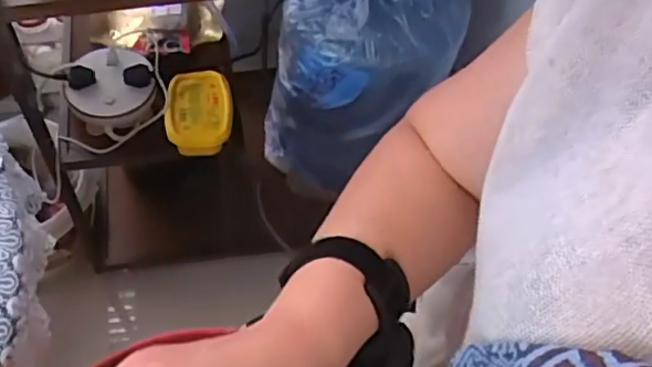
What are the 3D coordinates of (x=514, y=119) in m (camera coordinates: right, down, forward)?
(0.084, -0.031, 0.312)

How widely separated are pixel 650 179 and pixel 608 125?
0.03m

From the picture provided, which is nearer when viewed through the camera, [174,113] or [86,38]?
[174,113]

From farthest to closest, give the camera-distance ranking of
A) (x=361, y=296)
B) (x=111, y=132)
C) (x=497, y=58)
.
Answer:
1. (x=111, y=132)
2. (x=497, y=58)
3. (x=361, y=296)

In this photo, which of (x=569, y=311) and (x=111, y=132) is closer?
(x=569, y=311)

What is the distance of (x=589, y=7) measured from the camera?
10.60 inches

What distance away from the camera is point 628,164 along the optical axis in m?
0.26

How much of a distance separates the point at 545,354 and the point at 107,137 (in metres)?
0.66

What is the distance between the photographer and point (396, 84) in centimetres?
97.2

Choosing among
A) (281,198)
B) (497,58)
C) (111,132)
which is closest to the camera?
(497,58)

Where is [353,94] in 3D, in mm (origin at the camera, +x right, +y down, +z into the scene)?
(37, -138, 973)

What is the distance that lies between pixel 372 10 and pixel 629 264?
70.4 centimetres

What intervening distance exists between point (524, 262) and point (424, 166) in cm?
13.3

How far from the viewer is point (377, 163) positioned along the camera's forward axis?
0.44m

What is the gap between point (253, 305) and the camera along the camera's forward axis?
122.2cm

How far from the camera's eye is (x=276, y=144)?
1.24 metres

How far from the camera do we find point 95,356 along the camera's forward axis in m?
1.12

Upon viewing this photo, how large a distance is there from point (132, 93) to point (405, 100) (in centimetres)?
44.7

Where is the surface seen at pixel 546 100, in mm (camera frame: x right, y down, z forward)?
(94, -38, 296)

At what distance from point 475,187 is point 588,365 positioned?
176mm

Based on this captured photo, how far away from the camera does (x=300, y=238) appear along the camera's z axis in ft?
3.90

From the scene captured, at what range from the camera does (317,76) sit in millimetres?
956
